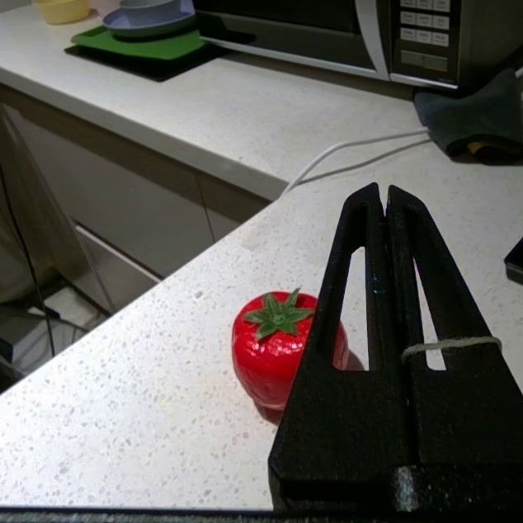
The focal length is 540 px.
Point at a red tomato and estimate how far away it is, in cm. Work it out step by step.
Position in the image: (272, 323)
Opposite edges: (250, 396), (283, 291)
Apparent size = √((283 − 250)² + (396 − 291)²) = 110 px
Actual size ≈ 7.0 cm
Distance = focal length × actual size / apparent size = 540 × 7.0 / 110 = 34.4 cm
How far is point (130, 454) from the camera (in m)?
0.339
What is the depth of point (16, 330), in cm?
124.0
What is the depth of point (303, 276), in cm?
45.9
